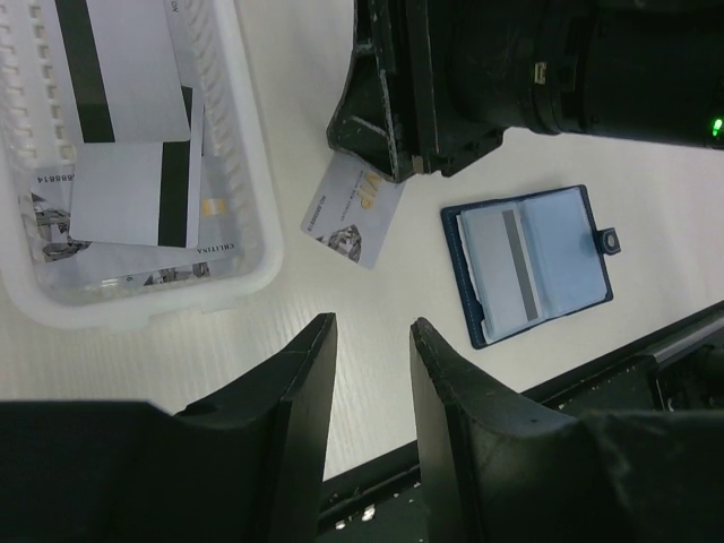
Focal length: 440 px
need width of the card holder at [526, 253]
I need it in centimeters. approx. 9.9 cm
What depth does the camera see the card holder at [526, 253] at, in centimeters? approx. 33.9 cm
